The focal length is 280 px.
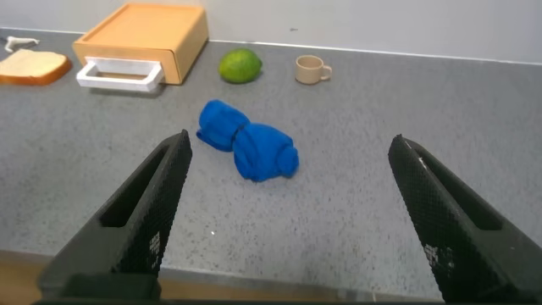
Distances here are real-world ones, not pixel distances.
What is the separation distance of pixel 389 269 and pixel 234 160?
0.817 ft

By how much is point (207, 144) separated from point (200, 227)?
0.476ft

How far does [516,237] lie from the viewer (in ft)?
0.225

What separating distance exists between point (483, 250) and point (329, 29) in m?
0.660

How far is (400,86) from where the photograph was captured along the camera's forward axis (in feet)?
1.829

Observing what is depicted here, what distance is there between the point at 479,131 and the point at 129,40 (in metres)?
0.654

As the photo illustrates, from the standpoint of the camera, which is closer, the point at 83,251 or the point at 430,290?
the point at 83,251

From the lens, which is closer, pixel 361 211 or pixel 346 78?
pixel 361 211

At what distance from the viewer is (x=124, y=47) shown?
496mm

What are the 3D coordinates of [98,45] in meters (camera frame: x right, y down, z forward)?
(-0.311, -0.201, 0.498)

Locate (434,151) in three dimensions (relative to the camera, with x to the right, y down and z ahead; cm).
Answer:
(26.2, -0.7, 43.4)

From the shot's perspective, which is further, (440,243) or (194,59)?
(194,59)

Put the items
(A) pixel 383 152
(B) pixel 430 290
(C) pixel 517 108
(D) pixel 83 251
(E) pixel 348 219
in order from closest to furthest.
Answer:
1. (D) pixel 83 251
2. (B) pixel 430 290
3. (E) pixel 348 219
4. (A) pixel 383 152
5. (C) pixel 517 108

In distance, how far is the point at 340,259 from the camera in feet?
1.036

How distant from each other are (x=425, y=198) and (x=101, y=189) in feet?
1.335

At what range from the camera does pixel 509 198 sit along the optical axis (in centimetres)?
37.4

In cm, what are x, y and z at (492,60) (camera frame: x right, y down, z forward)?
(52.4, -22.2, 63.8)

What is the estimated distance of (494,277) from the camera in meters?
0.061

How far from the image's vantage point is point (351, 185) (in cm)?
38.8

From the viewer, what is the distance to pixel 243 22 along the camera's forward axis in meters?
0.651

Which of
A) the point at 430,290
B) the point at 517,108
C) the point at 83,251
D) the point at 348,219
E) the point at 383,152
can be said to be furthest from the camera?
the point at 517,108

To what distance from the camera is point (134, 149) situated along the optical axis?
0.432 metres

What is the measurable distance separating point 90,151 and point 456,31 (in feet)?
2.522
